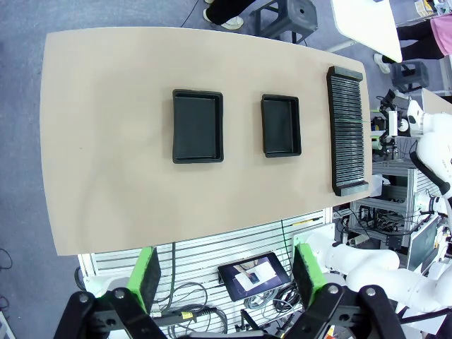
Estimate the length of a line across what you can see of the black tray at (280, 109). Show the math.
Physical size ≈ 18.9 cm
Opposite edges: (279, 95), (282, 156)
Size in the image = √((282 - 279)² + (156 - 95)²) = 61 px
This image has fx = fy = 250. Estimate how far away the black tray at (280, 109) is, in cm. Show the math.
Depth = focal length · physical size / size in the image = 250 · 18.9 / 61 = 77.5 cm
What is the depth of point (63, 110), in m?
0.531
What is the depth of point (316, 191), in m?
0.870
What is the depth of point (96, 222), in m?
0.589
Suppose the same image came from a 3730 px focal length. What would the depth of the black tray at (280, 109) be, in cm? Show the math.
Depth = focal length · physical size / size in the image = 3730 · 18.9 / 61 = 1155.7 cm
